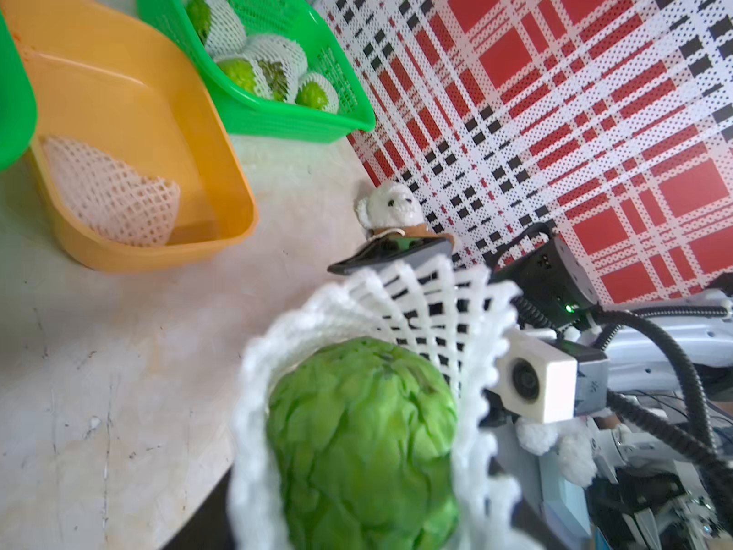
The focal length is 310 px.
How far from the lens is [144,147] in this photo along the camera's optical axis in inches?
12.83

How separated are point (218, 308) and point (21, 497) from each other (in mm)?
175

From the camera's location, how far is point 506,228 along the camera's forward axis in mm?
683

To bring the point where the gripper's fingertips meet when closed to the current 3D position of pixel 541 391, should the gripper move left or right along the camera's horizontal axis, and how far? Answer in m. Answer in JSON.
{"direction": "right", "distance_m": 0.090}

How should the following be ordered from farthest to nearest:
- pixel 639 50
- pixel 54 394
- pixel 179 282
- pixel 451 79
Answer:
pixel 451 79
pixel 639 50
pixel 179 282
pixel 54 394

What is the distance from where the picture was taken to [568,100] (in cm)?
55.9

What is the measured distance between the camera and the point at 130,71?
335 mm

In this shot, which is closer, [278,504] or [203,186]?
[278,504]

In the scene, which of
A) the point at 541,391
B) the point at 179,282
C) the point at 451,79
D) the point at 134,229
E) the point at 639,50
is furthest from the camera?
the point at 451,79

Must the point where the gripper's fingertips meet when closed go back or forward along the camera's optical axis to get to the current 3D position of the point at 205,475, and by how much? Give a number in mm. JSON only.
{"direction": "forward", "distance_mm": 167}

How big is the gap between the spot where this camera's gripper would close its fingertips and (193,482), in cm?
23.9

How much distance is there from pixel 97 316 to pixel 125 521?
0.143m

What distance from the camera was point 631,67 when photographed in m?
0.511

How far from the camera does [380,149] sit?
2.425ft

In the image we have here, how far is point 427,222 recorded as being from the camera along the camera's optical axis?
2.463 ft

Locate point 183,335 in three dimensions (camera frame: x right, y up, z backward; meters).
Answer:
(-0.174, -0.054, -0.291)

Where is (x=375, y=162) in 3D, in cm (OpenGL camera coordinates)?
(2.3, 25.9, -75.4)

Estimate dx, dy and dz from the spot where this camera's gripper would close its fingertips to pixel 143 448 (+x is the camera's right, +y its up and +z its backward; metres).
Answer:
(-0.173, -0.077, -0.143)

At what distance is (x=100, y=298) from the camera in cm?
25.4

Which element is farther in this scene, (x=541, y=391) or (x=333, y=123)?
(x=333, y=123)

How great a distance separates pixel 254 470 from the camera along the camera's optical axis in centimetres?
6.7

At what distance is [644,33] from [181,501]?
0.828 m

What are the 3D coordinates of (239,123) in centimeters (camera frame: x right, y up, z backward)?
(-16.8, 18.7, -40.5)

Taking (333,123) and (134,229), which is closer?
(134,229)

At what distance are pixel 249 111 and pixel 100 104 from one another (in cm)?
14.7

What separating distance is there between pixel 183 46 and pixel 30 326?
0.296 meters

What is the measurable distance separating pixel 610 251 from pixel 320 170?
1.933 feet
